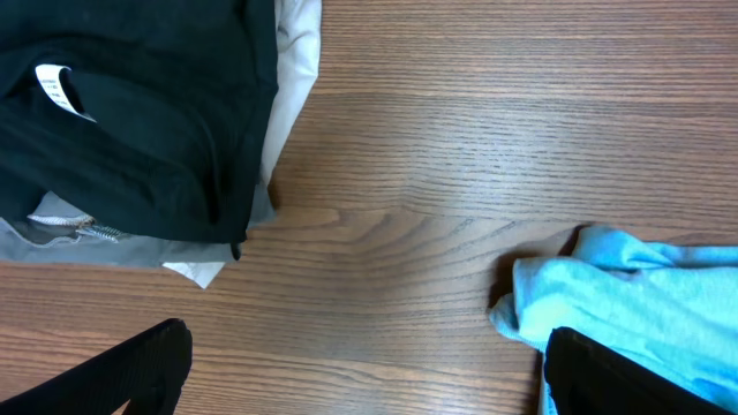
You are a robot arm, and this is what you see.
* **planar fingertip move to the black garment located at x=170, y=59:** 4.1 inches to the left, 2.2 inches up
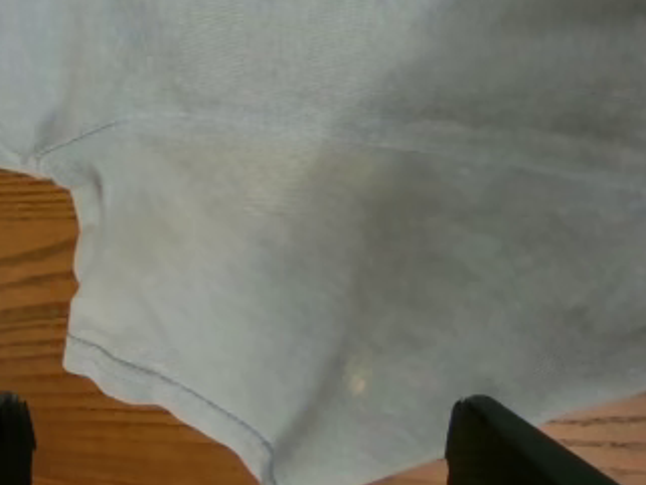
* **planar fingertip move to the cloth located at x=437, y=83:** 1.9 inches to the right, 1.1 inches up
